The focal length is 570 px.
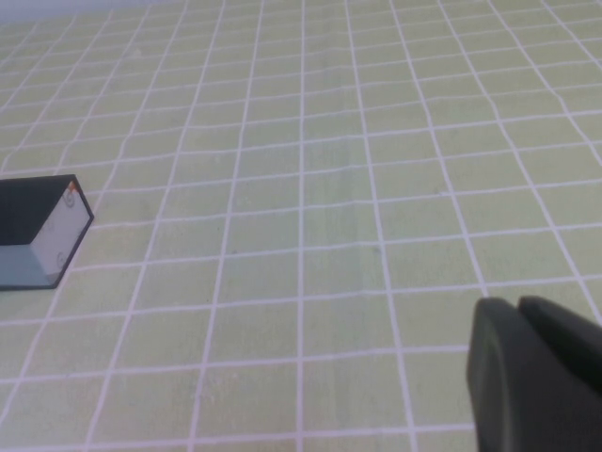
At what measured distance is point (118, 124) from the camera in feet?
1.711

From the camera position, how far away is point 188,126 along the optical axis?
504 millimetres

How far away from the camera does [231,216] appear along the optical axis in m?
0.397

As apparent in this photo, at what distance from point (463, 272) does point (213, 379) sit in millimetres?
153

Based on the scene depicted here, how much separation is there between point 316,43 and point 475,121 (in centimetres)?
22.6

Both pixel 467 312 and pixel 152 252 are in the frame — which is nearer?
pixel 467 312

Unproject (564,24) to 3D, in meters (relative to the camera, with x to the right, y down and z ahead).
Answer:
(0.258, -0.207, 0.559)

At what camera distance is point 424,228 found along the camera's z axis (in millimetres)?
363

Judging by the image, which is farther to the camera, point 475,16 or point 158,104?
point 475,16

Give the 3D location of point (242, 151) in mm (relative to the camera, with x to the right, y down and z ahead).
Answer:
(-46, -71, 462)

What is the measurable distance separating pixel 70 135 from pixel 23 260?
0.682 ft

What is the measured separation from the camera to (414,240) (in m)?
0.355

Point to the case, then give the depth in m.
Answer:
(43,231), 0.347 m

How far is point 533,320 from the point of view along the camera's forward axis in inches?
4.05

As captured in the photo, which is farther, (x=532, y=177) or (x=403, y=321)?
(x=532, y=177)

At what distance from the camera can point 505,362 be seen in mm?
91

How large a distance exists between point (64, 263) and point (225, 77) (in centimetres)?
27.7

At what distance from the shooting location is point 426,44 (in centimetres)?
56.7
